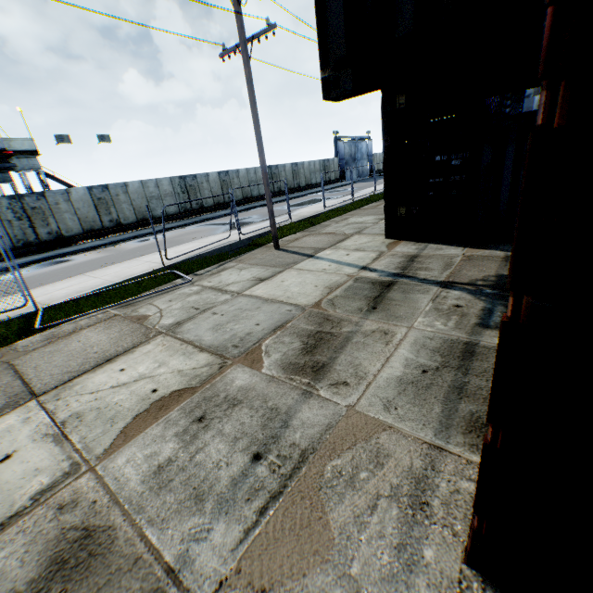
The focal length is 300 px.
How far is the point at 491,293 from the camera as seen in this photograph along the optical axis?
5359 millimetres

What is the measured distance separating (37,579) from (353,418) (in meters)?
2.82

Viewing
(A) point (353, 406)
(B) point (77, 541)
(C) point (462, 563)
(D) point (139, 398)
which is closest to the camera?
(C) point (462, 563)

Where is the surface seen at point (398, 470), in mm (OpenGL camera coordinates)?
(891, -1512, -2580)

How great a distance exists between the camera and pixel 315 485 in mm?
2551

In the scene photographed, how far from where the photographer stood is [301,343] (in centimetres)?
468

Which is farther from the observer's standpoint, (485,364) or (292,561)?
(485,364)

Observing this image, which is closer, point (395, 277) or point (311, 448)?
point (311, 448)

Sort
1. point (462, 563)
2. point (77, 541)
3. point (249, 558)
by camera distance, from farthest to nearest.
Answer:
point (77, 541), point (249, 558), point (462, 563)

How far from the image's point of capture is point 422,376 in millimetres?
3615

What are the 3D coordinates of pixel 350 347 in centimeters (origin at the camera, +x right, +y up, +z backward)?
(80, -76, -438)

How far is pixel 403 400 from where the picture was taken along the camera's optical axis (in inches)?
130

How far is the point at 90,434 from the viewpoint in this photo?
3484mm

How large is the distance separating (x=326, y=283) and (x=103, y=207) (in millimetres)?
20563

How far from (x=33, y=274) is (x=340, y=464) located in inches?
651

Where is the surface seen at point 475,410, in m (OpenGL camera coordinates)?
(1.84, -1.17, -3.04)

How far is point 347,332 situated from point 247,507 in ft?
9.49

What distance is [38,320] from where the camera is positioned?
7.07 meters

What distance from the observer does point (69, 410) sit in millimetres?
3926

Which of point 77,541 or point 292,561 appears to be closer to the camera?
point 292,561

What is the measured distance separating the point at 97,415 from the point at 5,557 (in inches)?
60.1

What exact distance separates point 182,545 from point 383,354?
299cm

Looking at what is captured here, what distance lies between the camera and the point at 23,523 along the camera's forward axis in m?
2.59
